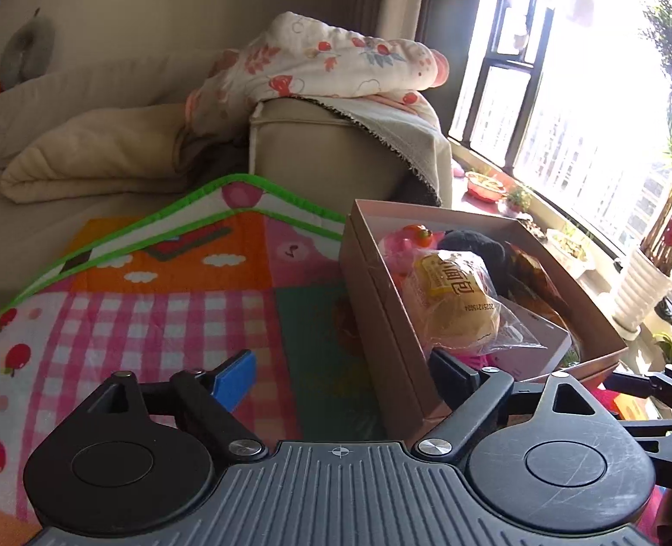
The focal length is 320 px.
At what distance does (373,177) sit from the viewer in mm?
376

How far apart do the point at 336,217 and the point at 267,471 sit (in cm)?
34.8

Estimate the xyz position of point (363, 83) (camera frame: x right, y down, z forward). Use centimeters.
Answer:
(3.7, -25.6, 38.1)

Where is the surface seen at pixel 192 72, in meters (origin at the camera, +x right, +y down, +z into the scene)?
(-0.411, -0.571, 0.721)

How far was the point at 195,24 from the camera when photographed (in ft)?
2.556

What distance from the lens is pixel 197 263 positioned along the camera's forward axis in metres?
0.283

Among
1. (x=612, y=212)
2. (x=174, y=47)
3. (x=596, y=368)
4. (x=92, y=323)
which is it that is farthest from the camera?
(x=612, y=212)

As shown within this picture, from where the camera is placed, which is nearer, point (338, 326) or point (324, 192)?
point (338, 326)

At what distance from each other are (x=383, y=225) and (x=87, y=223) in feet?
1.206

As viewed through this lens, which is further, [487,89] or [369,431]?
[487,89]

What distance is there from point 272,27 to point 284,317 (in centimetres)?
41.5

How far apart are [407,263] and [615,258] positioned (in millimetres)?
2109

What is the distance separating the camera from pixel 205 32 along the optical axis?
2.648ft

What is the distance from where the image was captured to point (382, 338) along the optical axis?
0.196 m

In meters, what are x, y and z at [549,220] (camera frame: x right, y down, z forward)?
(1.509, -0.377, 1.903)

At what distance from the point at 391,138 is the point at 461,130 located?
3.232m

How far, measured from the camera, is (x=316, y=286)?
28.6 centimetres

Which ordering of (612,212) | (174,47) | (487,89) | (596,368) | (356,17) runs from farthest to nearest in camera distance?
1. (487,89)
2. (612,212)
3. (174,47)
4. (356,17)
5. (596,368)

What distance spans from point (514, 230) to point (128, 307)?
0.395 meters

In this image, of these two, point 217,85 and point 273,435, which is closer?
point 273,435

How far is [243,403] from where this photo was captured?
185mm

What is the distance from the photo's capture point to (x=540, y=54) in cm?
175.1

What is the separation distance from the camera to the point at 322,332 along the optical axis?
0.801 feet
